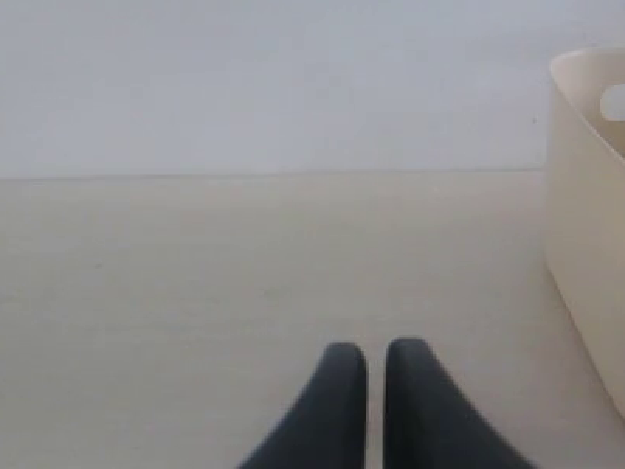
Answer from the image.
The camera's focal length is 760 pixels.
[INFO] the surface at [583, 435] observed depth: 38.9 cm
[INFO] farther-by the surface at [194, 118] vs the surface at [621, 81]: 18.2 cm
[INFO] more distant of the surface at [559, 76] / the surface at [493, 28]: the surface at [493, 28]
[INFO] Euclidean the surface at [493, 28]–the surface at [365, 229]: 19.9 cm
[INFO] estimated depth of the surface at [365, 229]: 60.4 cm
